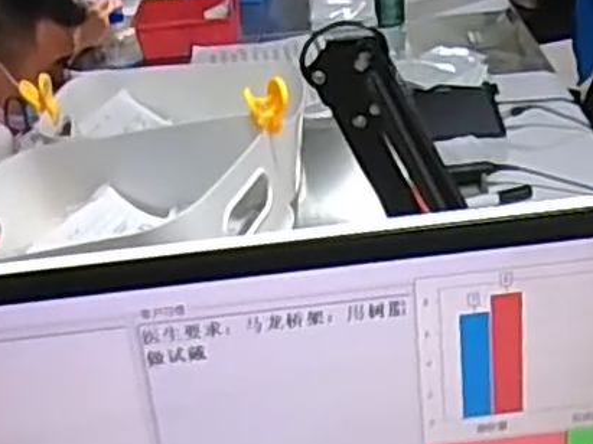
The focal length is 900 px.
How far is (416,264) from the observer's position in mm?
259

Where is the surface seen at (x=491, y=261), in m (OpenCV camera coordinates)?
(0.056, 0.011, 0.262)

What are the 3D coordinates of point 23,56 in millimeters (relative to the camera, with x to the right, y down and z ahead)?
(-423, -257, 1383)

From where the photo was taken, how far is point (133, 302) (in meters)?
0.258

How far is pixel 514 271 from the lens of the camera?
263mm

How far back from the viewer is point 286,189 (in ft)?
3.447

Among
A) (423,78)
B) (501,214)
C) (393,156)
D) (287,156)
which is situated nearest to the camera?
(501,214)

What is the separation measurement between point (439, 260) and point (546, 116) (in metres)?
1.455

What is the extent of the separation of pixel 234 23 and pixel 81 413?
1.302 meters

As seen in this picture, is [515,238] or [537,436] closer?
[515,238]

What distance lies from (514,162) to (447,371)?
135.1cm

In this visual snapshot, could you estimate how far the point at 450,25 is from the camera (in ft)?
7.551

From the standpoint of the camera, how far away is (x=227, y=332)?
0.865 ft

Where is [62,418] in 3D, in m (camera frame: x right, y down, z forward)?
(-0.071, 0.060, 0.276)

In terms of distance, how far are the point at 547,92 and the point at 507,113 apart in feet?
0.405

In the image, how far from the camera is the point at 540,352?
275 mm

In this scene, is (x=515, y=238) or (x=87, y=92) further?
(x=87, y=92)

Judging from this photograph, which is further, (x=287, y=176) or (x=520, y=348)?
(x=287, y=176)

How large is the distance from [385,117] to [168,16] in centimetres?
112.8

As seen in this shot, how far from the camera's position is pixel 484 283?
0.264m

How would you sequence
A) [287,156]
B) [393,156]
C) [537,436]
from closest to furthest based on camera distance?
1. [537,436]
2. [393,156]
3. [287,156]

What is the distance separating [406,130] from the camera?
0.522 meters
